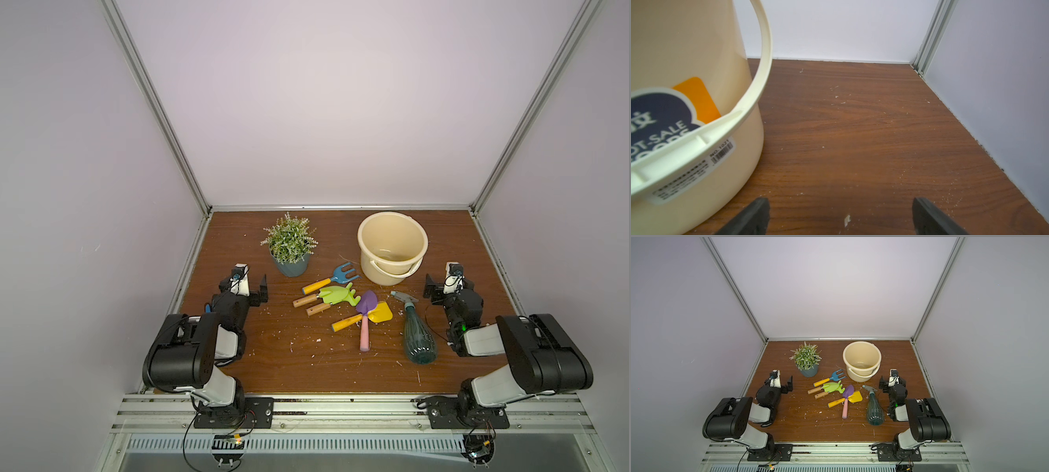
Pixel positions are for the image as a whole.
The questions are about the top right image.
The gripper, to aim squarely at the cream plastic bucket seen at [677, 73], must move in the image up.
Relative to my fingers, the cream plastic bucket seen at [677, 73] is on my left.
In the gripper's forward direction, the gap from the tips to the cream plastic bucket seen at [677, 73] measures 2 cm.
